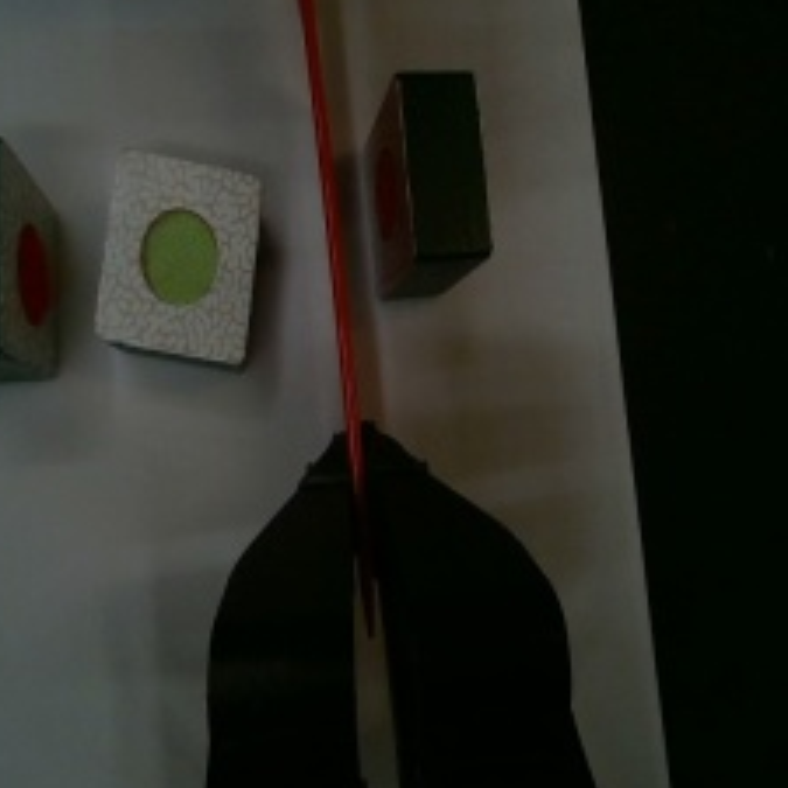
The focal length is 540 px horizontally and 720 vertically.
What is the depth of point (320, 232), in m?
0.147
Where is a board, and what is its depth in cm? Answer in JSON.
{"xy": [103, 604], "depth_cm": 13.4}
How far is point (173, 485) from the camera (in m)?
0.137
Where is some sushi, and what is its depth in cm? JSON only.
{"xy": [183, 260], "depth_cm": 11.7}
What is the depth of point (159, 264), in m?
0.116
